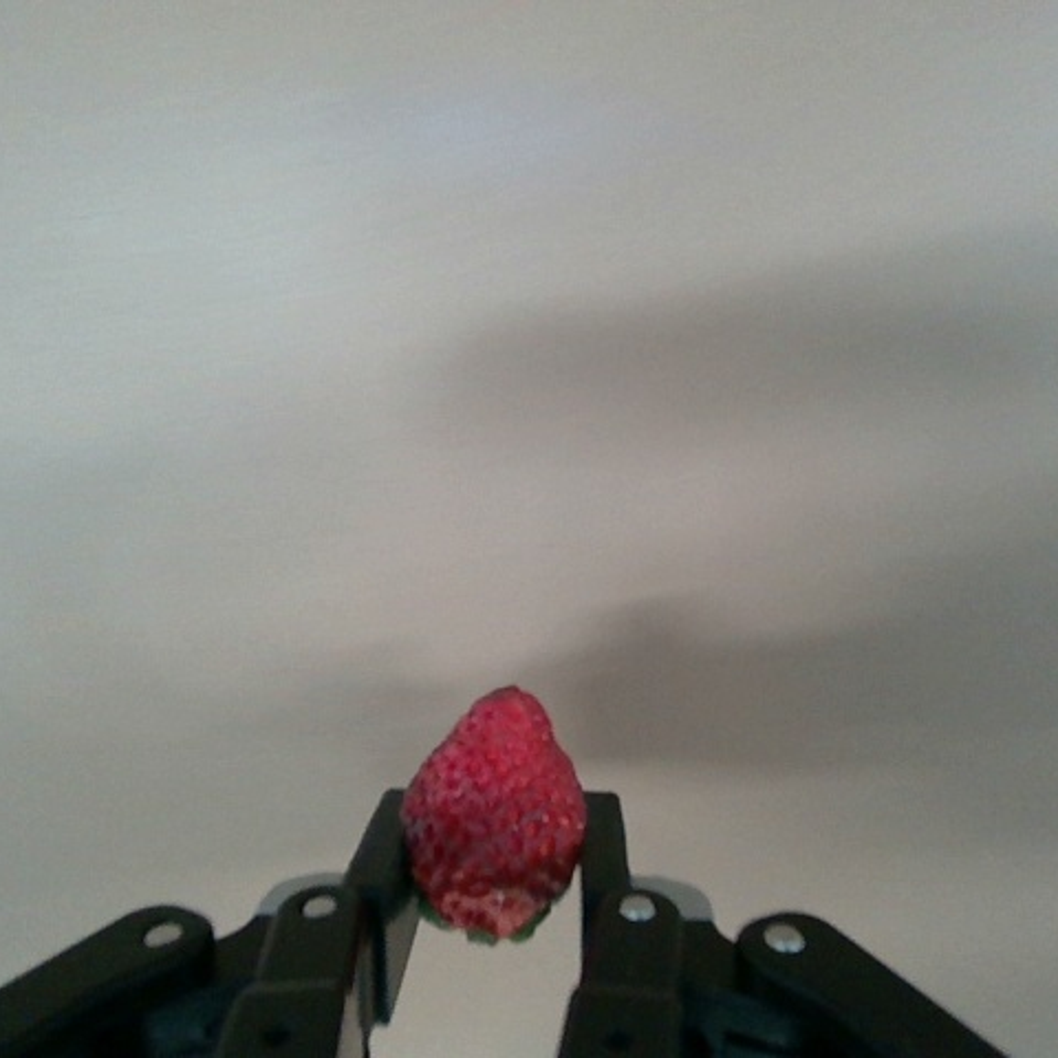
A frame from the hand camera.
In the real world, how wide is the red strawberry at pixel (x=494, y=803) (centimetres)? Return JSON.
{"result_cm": 3}
